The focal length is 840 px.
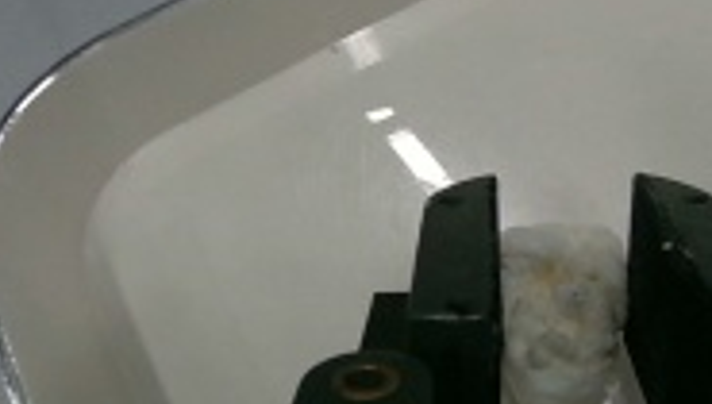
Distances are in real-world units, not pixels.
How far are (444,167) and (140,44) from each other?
0.165ft

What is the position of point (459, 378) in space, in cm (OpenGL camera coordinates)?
(0.9, -1.5, -7.1)

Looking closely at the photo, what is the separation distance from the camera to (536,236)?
3.87 inches

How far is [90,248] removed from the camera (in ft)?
0.446

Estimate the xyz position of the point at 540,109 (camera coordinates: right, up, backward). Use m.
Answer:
(0.030, 0.015, -0.134)

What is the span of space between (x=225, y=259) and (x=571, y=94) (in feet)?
0.199

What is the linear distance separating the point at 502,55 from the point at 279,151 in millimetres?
41

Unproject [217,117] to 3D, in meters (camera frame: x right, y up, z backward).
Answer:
(-0.022, 0.014, -0.145)

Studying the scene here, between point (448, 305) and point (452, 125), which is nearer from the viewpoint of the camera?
point (448, 305)

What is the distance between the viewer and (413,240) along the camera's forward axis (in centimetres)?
12.6

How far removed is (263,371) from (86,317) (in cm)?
2.8

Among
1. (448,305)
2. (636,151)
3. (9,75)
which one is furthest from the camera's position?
(9,75)

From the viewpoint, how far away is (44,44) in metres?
0.162

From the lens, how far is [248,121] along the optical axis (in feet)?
0.470

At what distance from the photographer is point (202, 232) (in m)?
0.134

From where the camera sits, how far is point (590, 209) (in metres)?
0.122

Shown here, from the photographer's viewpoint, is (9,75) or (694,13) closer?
(694,13)

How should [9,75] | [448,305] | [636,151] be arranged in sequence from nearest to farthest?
[448,305] < [636,151] < [9,75]

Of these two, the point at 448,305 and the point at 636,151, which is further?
the point at 636,151

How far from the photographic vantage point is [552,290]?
0.092 metres

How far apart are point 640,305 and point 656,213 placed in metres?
0.011

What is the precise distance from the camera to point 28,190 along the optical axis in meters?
0.130

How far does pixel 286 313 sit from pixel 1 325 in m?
0.036
